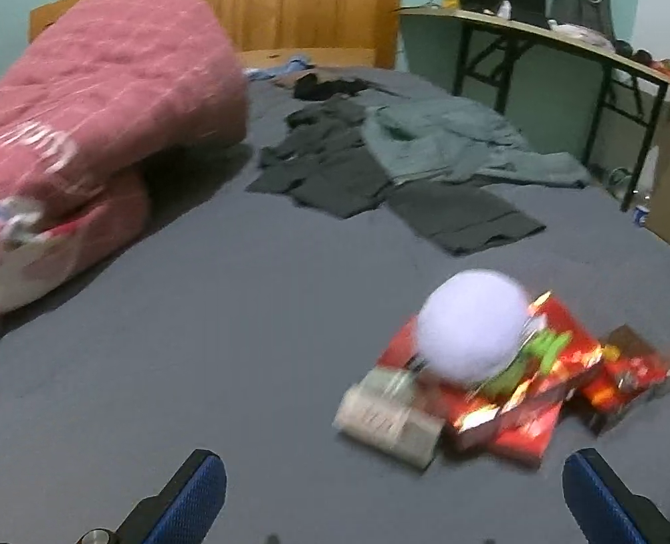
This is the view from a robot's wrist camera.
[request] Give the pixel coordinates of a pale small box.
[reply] (386, 422)
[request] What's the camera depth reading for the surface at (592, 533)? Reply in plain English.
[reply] The surface at (592, 533) is at a depth of 7.3 centimetres.
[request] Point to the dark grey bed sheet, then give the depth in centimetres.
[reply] (269, 305), 36.3 centimetres
